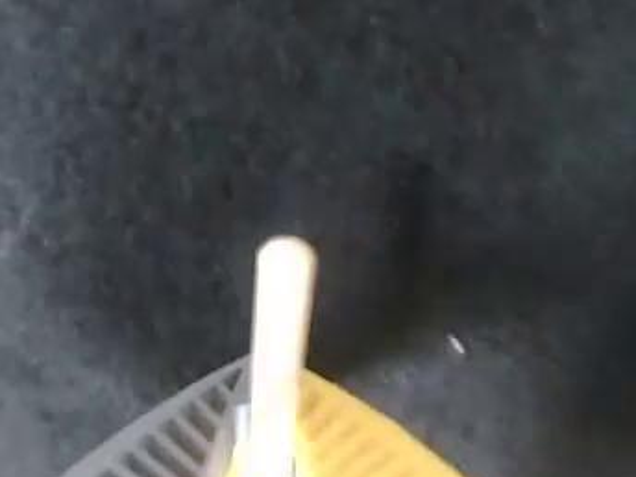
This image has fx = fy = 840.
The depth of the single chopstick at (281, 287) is 4.6 inches.
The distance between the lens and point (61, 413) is 5.1 inches.
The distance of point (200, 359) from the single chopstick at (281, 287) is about 0.7 inches.
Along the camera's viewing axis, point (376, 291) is 4.7 inches out.
